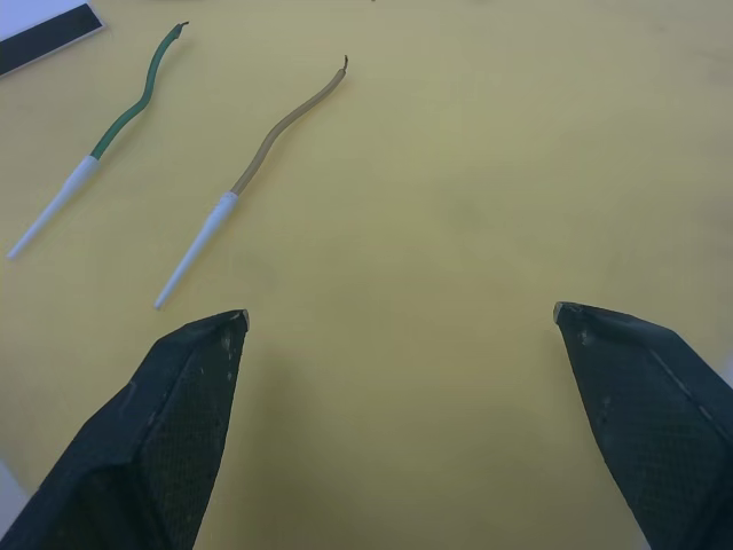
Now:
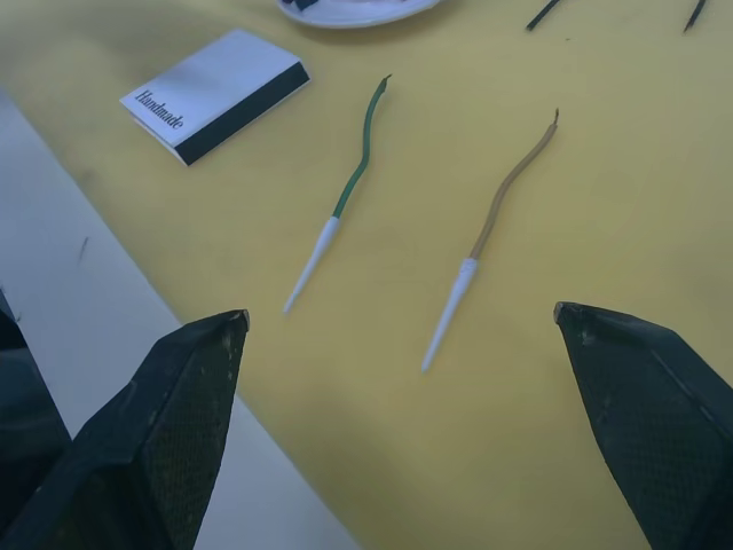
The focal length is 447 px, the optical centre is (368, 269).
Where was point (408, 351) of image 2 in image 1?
[144, 289]
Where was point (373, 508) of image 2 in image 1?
hidden
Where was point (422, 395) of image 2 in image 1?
[149, 334]
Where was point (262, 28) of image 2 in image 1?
out of view
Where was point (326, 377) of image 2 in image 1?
[44, 324]
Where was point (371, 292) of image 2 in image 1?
[118, 232]
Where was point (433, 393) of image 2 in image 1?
[162, 330]
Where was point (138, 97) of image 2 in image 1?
out of view
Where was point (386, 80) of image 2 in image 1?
[181, 26]
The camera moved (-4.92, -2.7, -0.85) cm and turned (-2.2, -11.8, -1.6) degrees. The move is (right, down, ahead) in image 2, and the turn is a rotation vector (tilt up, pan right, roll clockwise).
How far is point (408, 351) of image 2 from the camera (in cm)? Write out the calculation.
In image 1: (144, 289)
Lens distortion: small
Without the rotation = (144, 289) rotated by (2.2, 11.8, 1.6) degrees = (250, 266)
Shift in x = 250 - 408 = -158 px
Pixels from centre = 250 - 368 = -118 px
Depth = (focal length · move right - pixels from centre · move ahead) / shift = (447 · (-4.92) - (-118) · (-0.85)) / (-158) = (-2199.24 - 100.3) / (-158) = -2299.54 / (-158) = 14.6 cm
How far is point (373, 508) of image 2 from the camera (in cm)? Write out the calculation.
In image 1: hidden, so can't triangulate
Depth ≈ 12.1 cm
